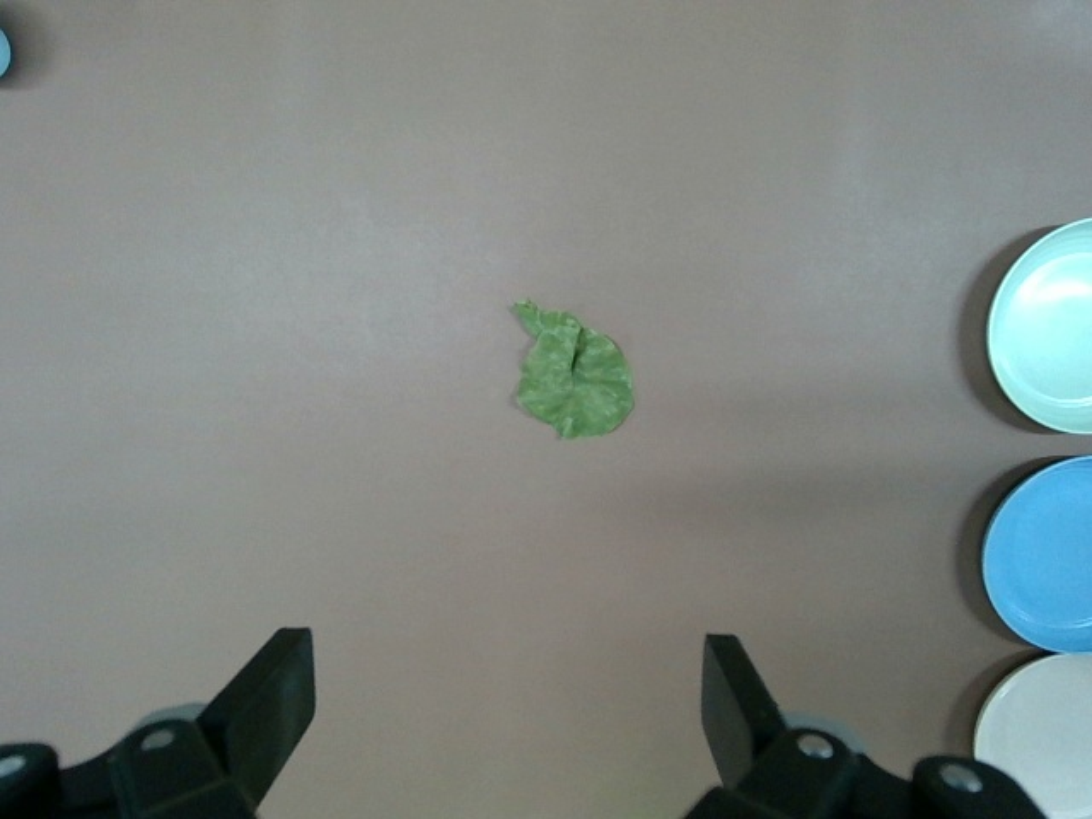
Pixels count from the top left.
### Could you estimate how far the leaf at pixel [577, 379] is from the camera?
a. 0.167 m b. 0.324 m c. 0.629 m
c

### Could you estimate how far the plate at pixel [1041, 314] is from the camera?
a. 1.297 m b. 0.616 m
b

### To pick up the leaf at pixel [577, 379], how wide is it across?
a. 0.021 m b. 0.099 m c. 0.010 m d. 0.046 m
b

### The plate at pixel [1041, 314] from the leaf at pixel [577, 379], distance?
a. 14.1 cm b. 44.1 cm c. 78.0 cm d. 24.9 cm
b

